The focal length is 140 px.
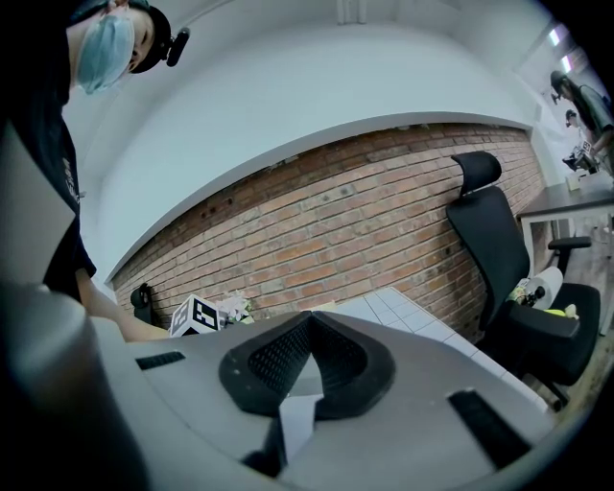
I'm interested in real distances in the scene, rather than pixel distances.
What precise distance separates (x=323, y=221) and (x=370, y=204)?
0.712ft

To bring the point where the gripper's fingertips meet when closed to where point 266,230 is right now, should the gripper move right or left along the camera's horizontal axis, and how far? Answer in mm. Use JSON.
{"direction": "left", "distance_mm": 195}

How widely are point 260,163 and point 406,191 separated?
2.169ft

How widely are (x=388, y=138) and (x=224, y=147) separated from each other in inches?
30.58

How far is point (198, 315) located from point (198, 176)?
2.181 ft

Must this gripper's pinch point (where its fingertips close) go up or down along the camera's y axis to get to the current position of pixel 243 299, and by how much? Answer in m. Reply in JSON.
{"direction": "down", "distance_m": 0.186}

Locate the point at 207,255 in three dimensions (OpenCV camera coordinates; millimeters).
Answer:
(-560, 71, 697)

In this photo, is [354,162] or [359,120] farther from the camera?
[354,162]

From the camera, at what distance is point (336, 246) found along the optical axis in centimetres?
60.8

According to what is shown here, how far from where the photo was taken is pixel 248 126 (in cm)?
52.0

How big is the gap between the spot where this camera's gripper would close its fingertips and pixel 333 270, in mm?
517

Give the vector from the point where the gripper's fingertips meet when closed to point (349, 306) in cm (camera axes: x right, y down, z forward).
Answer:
(16.6, 20.3, 43.7)

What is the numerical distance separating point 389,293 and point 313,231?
403 mm

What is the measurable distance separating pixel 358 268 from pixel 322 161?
20.04 inches

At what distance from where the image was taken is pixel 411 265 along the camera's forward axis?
0.562m

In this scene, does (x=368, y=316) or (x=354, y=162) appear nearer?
(x=368, y=316)

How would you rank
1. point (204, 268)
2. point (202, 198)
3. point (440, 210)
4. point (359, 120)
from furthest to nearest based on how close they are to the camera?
point (204, 268) > point (202, 198) > point (440, 210) > point (359, 120)

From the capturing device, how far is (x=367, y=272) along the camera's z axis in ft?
1.930

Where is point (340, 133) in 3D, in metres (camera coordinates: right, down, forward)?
(0.127, -0.462, 0.525)

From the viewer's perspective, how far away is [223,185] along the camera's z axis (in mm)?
612

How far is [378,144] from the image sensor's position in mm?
583

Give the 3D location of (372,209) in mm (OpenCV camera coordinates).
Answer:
(270, -142, 589)

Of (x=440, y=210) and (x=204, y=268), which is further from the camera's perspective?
(x=204, y=268)

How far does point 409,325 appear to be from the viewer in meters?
0.295

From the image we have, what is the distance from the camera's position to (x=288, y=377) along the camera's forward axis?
6.6 centimetres

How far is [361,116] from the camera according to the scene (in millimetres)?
458

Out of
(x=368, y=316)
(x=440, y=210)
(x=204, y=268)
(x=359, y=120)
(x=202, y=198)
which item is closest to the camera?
(x=368, y=316)
